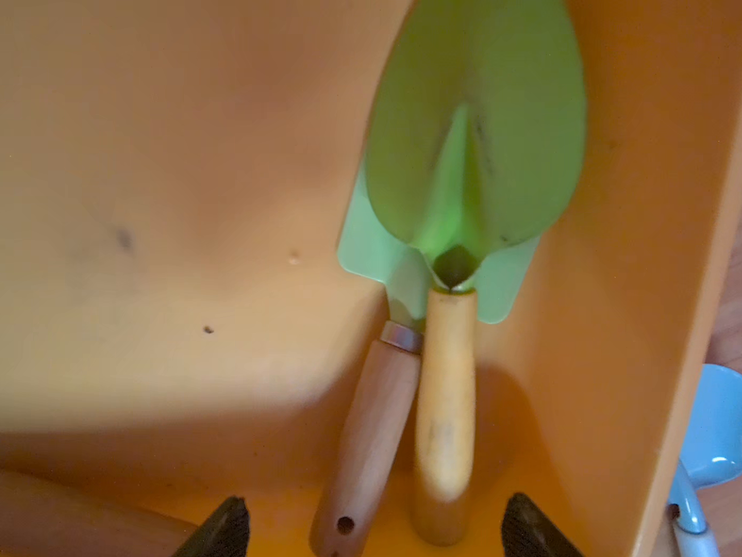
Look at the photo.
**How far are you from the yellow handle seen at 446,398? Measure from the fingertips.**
5.1 centimetres away.

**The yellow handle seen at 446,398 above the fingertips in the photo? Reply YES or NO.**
YES.

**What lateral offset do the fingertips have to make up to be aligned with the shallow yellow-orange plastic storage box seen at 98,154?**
That's 9.5 centimetres left.

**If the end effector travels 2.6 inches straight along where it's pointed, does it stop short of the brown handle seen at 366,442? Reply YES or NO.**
NO.

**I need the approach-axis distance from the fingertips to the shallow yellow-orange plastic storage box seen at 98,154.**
6.6 centimetres in the pointing direction.

